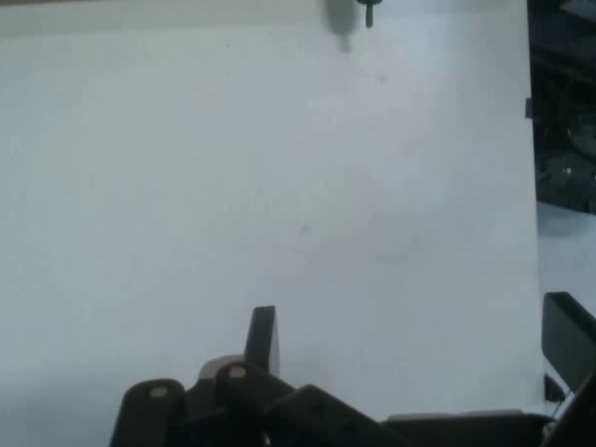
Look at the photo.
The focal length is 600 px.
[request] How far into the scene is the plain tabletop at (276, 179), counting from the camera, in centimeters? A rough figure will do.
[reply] around 35cm
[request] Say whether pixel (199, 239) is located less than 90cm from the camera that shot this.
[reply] yes
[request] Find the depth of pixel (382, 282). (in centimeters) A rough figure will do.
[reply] around 36cm
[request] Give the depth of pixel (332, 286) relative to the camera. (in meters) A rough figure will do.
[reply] around 0.36m
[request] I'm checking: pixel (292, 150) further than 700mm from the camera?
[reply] no
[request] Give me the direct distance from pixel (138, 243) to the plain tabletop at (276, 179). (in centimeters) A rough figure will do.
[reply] around 9cm
